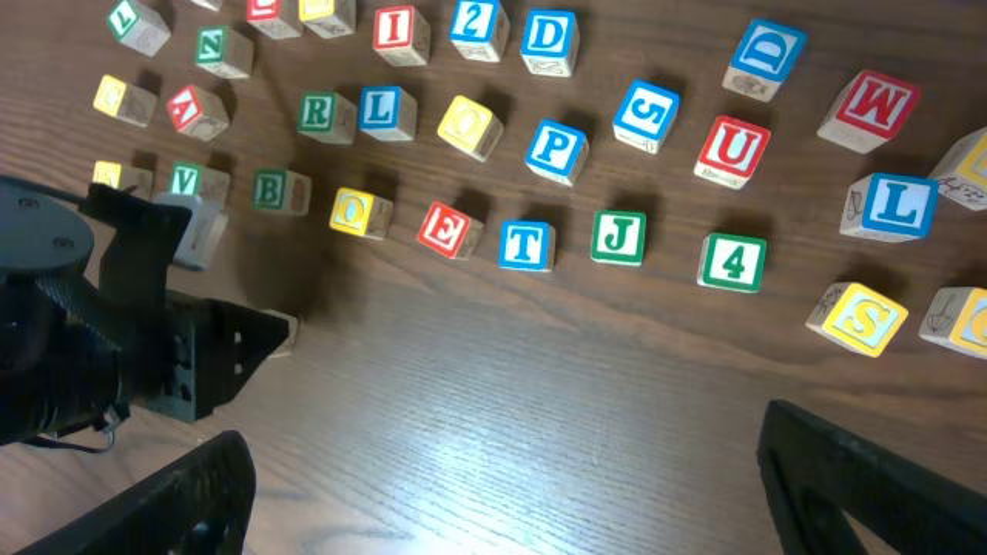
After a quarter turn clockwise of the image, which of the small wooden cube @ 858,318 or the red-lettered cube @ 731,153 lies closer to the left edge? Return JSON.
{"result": "the small wooden cube"}
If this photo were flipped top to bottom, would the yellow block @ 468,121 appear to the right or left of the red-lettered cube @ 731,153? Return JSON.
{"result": "left"}
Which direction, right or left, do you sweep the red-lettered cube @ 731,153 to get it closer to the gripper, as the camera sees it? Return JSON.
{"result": "left"}
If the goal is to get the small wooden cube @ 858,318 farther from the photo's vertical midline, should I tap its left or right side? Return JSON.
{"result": "left"}
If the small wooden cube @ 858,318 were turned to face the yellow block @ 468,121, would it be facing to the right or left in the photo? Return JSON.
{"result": "left"}
